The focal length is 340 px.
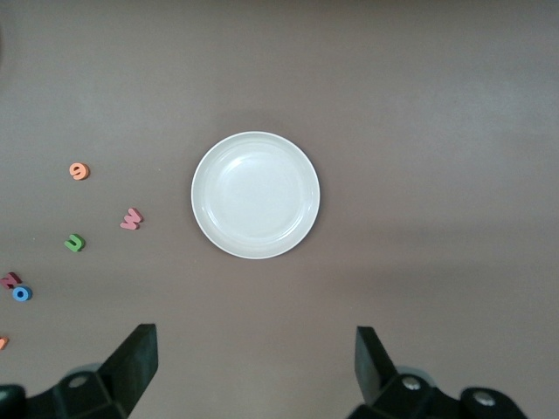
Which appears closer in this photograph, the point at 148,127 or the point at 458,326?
the point at 148,127

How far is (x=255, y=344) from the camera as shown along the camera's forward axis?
1.917 feet

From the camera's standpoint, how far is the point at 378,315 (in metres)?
0.577

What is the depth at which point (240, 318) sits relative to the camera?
57.7 centimetres

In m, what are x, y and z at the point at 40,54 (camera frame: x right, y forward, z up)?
(-0.367, 0.510, 0.238)

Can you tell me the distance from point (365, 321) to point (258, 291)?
191 mm

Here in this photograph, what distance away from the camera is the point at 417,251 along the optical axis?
22.07 inches

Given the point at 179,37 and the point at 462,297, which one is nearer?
the point at 179,37

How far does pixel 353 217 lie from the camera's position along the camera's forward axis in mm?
552

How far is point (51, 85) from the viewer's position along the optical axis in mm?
516

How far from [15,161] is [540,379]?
0.960 meters

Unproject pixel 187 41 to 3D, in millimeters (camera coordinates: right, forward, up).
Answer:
(-143, 509, 257)

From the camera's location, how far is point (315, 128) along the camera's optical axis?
531 mm

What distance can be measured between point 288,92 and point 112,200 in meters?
0.331

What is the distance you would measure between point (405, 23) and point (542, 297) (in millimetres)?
509

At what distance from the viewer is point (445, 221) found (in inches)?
21.80

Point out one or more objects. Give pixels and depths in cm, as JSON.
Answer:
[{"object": "beige plate", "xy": [256, 195], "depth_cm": 54.1}]
